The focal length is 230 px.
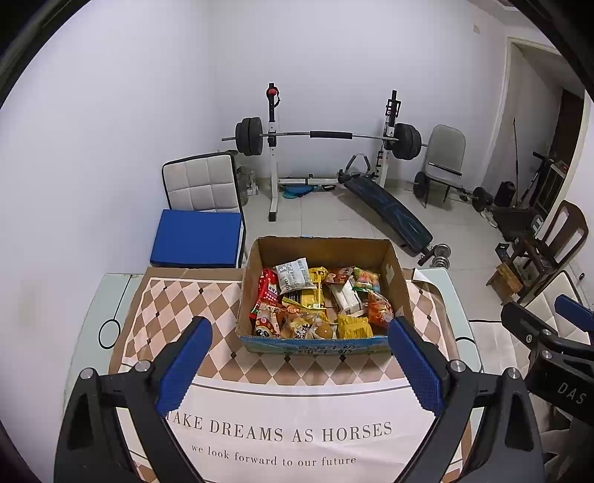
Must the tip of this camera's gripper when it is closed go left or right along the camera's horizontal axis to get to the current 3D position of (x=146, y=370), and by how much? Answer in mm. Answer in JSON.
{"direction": "left", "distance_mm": 59}

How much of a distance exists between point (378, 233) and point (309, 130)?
1.09 meters

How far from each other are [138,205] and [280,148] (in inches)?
58.34

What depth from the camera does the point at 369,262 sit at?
23.14 inches

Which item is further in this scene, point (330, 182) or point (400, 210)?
point (330, 182)

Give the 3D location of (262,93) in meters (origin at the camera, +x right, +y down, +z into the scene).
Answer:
(-0.311, -1.332, 1.583)

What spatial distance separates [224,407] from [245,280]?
27.9 centimetres

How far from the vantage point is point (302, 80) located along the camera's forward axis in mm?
1509

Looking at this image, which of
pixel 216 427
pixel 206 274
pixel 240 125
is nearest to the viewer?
pixel 216 427

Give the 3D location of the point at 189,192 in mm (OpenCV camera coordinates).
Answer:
(-569, -301, 1058)

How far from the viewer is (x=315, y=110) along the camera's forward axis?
1708 mm

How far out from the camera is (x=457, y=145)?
1634mm

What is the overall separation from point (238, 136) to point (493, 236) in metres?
2.60

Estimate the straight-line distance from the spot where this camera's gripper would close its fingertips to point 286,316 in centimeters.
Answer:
33.0

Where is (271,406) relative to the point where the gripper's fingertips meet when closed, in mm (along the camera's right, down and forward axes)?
(-55, 275, 245)

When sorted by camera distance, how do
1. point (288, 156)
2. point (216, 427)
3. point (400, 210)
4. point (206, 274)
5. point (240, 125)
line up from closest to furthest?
point (216, 427)
point (206, 274)
point (240, 125)
point (400, 210)
point (288, 156)

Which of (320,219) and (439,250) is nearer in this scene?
(439,250)

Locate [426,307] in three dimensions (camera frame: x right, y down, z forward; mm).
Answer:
(337, 151, 523)

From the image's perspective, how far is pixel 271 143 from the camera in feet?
5.51

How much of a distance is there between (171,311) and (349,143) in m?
1.98

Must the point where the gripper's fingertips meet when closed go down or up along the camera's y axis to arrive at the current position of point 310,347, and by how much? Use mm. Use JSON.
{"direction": "down", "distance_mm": 148}

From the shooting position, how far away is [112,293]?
54.6 centimetres

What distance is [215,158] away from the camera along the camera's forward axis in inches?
38.28

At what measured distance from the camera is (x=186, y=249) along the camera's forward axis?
959 mm

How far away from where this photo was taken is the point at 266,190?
2232 mm

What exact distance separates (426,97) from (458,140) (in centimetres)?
51.3
